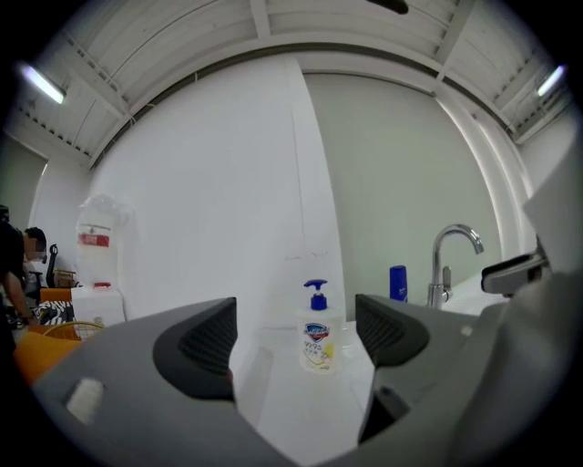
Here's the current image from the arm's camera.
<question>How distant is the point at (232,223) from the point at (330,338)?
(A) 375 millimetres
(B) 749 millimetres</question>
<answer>A</answer>
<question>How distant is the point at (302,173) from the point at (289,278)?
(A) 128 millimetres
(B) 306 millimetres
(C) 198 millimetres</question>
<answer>B</answer>
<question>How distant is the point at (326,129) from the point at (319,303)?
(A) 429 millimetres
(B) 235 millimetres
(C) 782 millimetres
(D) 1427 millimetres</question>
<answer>C</answer>
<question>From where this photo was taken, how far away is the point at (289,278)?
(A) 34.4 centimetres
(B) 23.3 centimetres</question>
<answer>A</answer>
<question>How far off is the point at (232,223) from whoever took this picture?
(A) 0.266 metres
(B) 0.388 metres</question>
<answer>B</answer>
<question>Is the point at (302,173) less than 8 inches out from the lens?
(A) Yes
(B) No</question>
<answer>B</answer>
